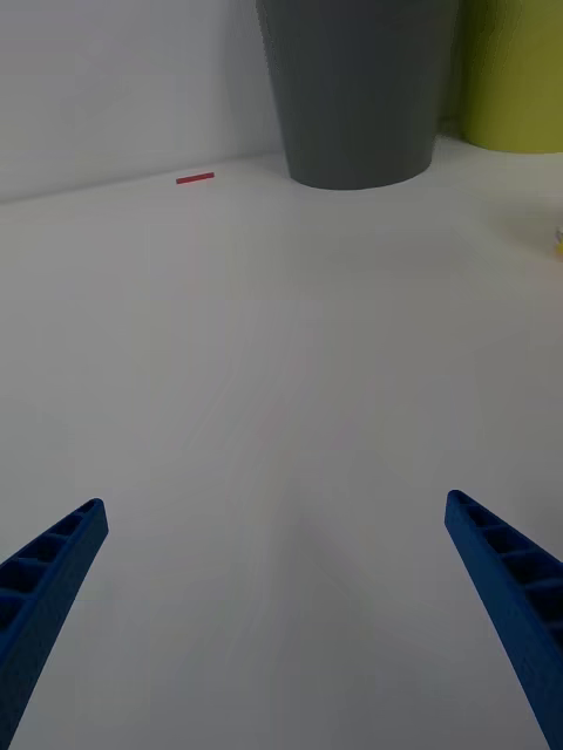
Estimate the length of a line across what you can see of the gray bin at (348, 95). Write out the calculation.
Physical span ~ 15.9 cm
Edges: (275, 94), (441, 94)
Span in the image = 441 - 275 = 166 px
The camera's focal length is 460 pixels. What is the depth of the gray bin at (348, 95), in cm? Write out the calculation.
Depth = focal length * physical span / span in the image = 460 * 15.9 / 166 = 44.1 cm
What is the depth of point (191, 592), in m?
0.172
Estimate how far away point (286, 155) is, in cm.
49.9
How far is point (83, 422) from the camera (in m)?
0.250
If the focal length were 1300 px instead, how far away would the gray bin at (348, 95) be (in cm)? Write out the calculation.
Depth = focal length * physical span / span in the image = 1300 * 15.9 / 166 = 124.5 cm
